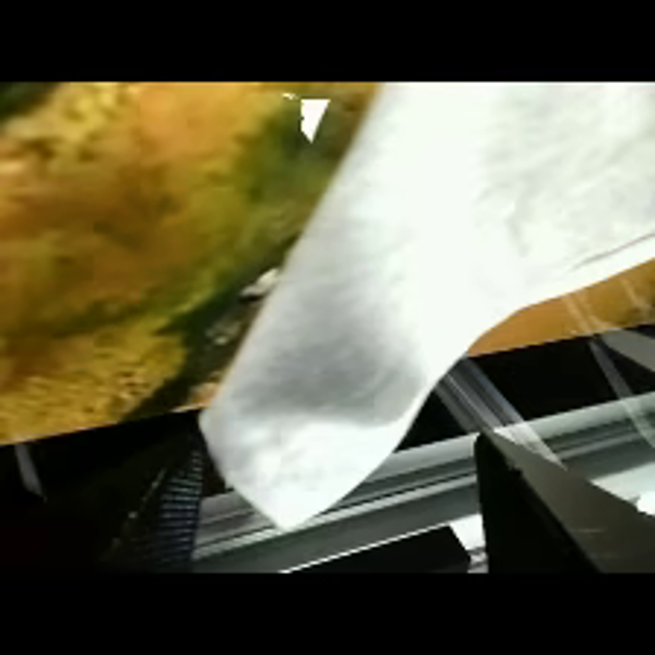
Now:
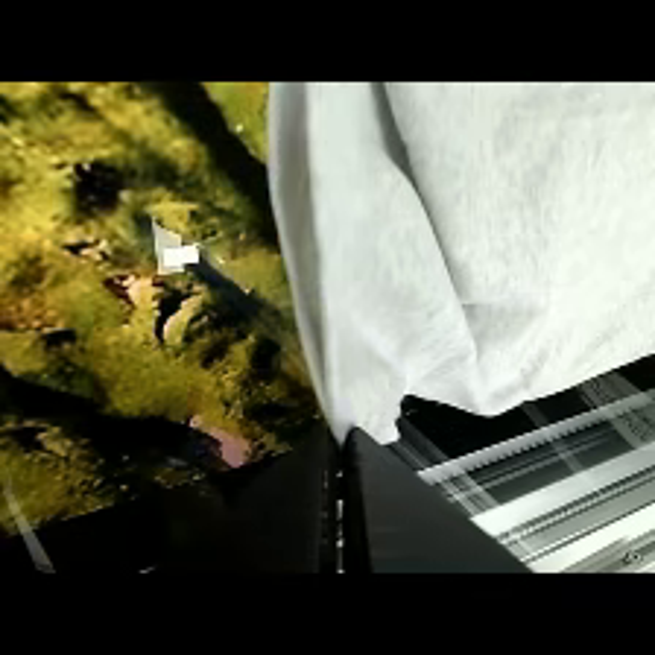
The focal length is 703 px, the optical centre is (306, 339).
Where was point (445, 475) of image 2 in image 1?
[521, 438]
